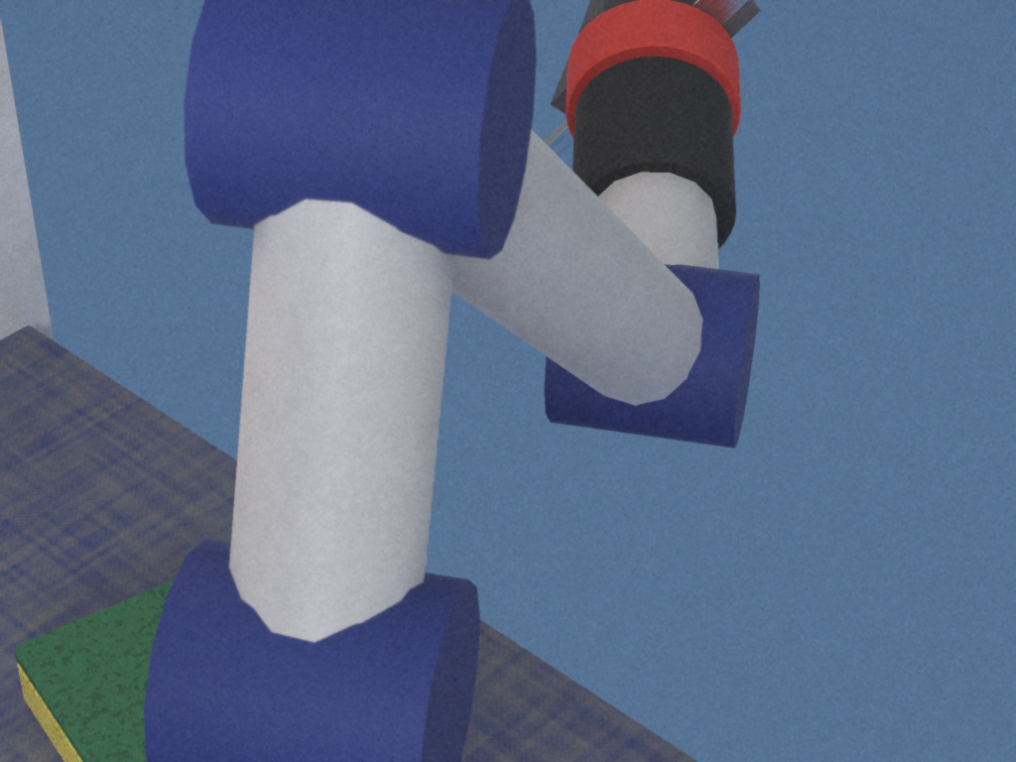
camera-to-point at (702, 601) distance = 2.09 m
camera-to-point at (710, 162) distance = 0.80 m
camera-to-point at (984, 660) distance = 2.02 m
camera-to-point at (705, 455) distance = 2.26 m
camera-to-point at (574, 641) distance = 2.04 m
camera-to-point at (675, 2) distance = 0.85 m
the point at (574, 641) ↔ the point at (702, 601) distance = 0.14 m
